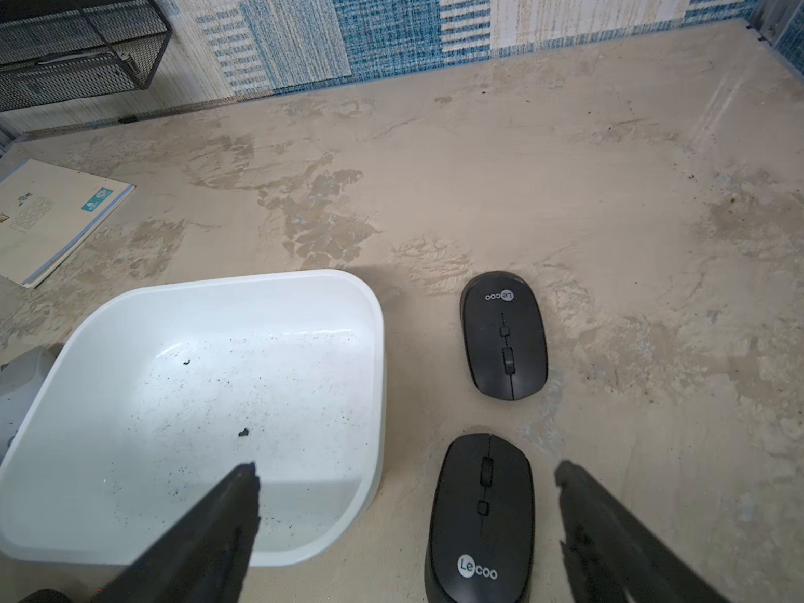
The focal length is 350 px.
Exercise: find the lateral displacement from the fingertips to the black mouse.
1.6 inches to the right
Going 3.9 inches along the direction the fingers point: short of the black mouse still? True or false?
false
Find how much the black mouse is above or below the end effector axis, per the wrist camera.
4.4 inches down
